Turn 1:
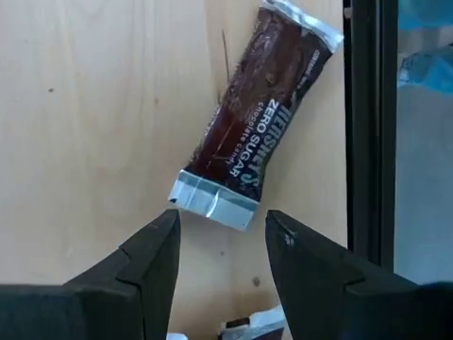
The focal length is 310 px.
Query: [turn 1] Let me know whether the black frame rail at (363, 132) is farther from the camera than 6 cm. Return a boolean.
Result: True
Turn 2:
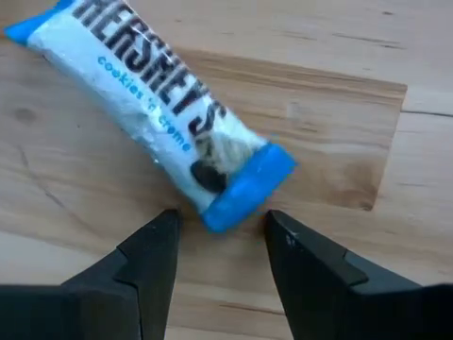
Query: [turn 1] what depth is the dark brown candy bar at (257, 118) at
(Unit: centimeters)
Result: 10.8 cm.
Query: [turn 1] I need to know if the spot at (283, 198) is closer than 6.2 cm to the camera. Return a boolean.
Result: False
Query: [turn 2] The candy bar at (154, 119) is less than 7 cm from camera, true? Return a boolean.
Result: False
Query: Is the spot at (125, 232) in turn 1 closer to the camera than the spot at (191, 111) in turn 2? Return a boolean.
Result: False
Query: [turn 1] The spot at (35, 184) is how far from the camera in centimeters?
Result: 9.8 cm.
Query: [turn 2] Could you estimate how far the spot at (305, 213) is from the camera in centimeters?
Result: 11.1 cm.
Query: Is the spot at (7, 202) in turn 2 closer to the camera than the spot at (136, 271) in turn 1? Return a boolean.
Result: False
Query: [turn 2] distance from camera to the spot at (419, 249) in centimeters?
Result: 11.5 cm.
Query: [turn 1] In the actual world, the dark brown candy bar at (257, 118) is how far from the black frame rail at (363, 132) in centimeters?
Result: 4.9 cm.
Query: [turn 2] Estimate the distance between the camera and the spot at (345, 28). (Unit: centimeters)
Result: 9.9 cm.
